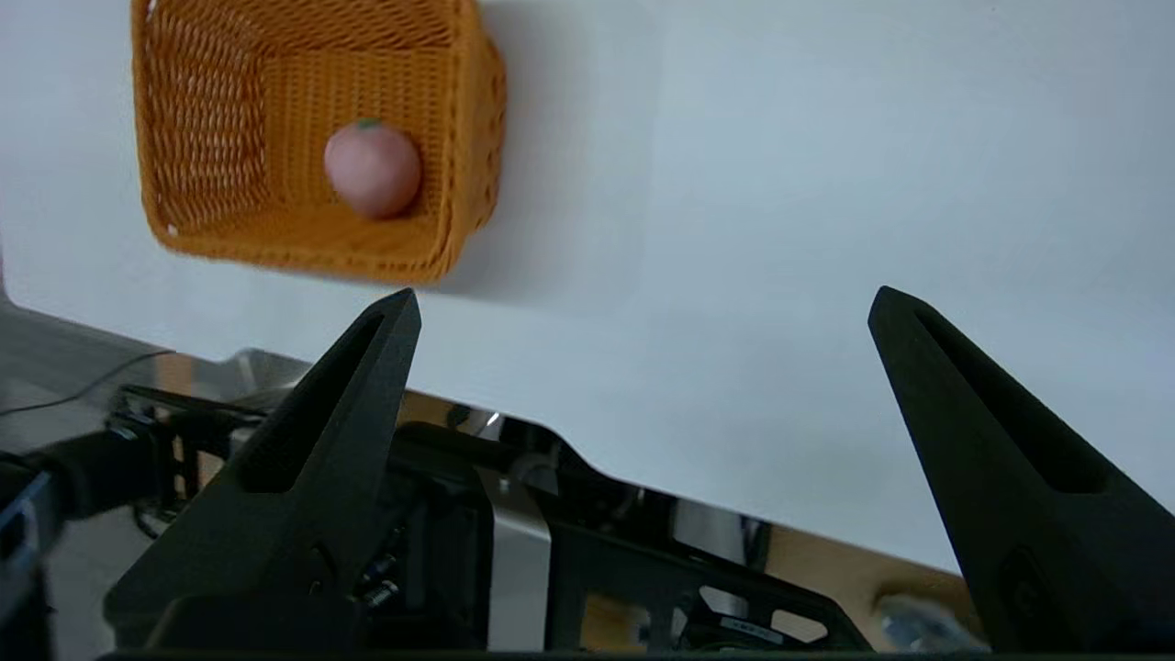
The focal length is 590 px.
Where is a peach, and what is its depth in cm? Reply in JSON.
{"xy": [374, 170], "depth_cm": 42.1}
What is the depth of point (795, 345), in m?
0.37
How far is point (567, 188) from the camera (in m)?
0.42
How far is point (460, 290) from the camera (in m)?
0.47
